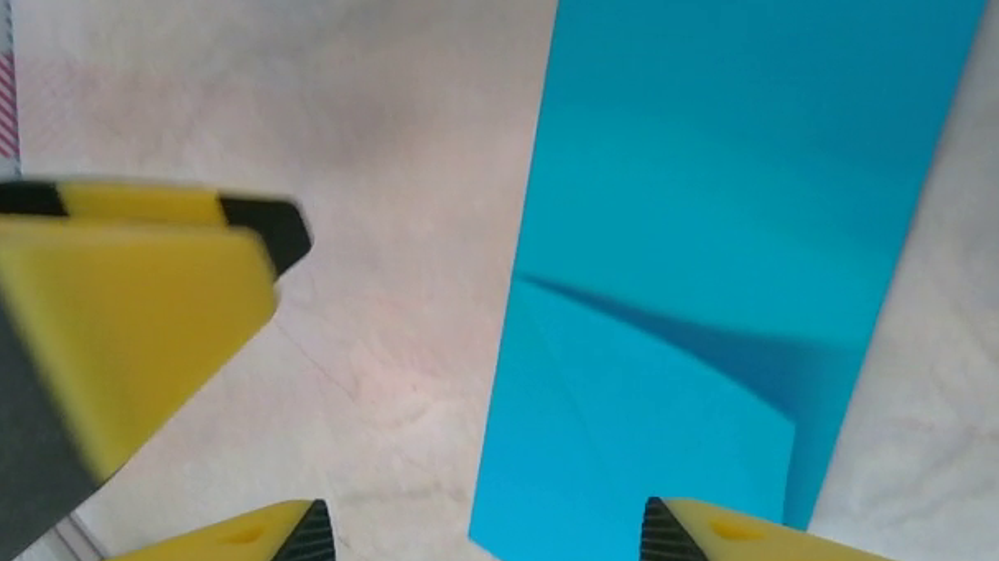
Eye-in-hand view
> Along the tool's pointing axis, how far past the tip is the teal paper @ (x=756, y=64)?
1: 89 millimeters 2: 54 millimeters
1
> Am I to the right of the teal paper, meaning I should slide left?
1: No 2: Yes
1
